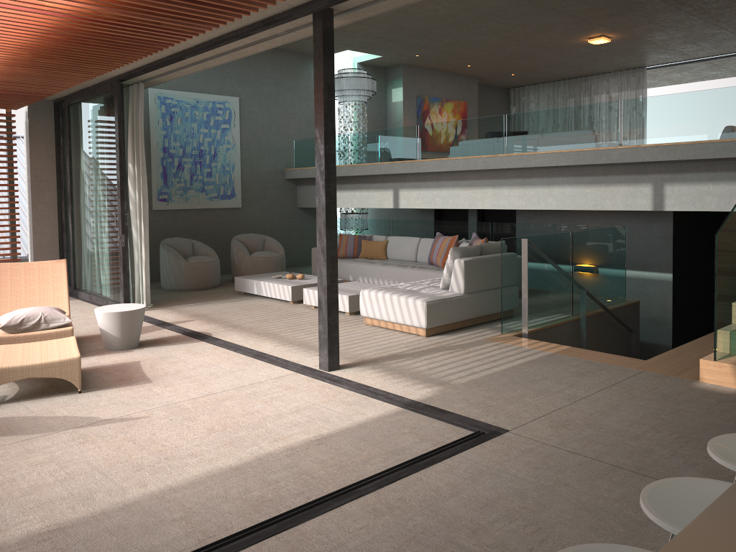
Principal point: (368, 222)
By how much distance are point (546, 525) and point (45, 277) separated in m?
5.64

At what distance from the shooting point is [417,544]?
8.60ft

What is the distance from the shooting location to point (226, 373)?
5270 millimetres

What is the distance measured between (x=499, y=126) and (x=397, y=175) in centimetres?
224

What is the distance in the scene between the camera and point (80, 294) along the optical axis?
9.14 meters

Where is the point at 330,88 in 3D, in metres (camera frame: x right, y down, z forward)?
(-0.30, -1.08, 5.14)

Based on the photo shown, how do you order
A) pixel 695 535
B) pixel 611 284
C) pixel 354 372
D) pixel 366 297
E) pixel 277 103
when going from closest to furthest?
pixel 695 535 → pixel 354 372 → pixel 366 297 → pixel 611 284 → pixel 277 103

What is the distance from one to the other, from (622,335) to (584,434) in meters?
4.68

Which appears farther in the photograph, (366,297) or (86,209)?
(86,209)

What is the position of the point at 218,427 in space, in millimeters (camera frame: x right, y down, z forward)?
(-949, 1302, 4043)

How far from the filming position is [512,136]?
8.85 m

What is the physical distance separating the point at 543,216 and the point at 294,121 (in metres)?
5.27

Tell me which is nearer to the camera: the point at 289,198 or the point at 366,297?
the point at 366,297

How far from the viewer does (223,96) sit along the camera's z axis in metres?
11.6

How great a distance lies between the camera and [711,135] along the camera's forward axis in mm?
6947

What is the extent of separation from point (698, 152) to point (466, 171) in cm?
343

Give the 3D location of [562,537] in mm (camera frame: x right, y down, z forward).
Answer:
(815, 1318, 2662)

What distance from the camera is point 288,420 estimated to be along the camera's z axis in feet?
13.6

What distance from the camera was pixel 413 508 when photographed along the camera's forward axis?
2.92 m

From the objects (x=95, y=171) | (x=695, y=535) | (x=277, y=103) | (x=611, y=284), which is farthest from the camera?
(x=277, y=103)

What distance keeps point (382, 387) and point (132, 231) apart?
16.6 ft

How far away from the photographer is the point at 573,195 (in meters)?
8.29

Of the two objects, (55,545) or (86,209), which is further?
(86,209)
